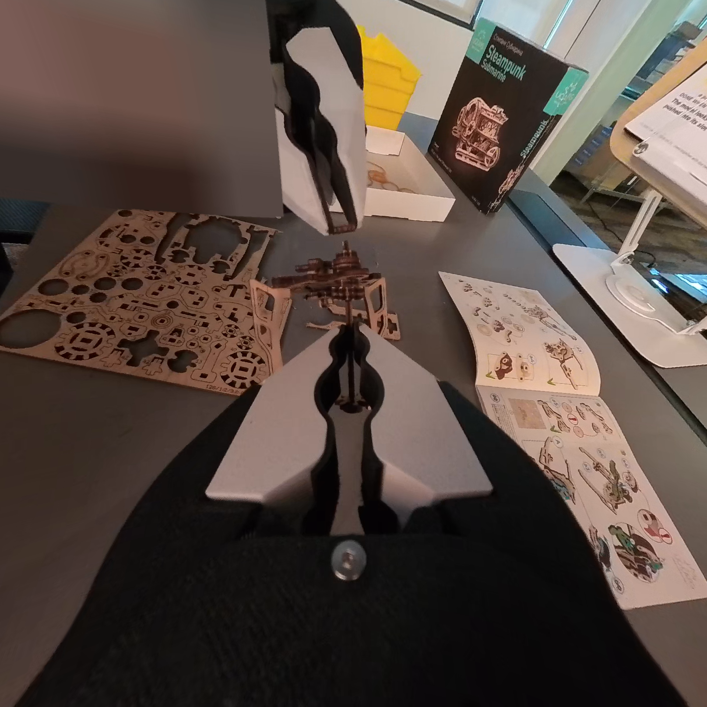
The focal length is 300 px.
[INFO] the bench at (115, 440) camera distance: 16.5 centimetres
[INFO] spatial distance the bench at (115, 440) to the surface at (327, 54): 22.3 centimetres
[INFO] deeper object, the surface at (79, 508) vs the surface at (254, 254): The surface at (254, 254)
[INFO] farther target (the surface at (331, 451), the surface at (235, 229)): The surface at (235, 229)
[INFO] 3D distance between the surface at (331, 451) and the surface at (235, 229): 28.2 centimetres
[INFO] camera depth of the surface at (544, 321): 32.0 centimetres
[INFO] camera depth of the surface at (327, 54): 13.5 centimetres
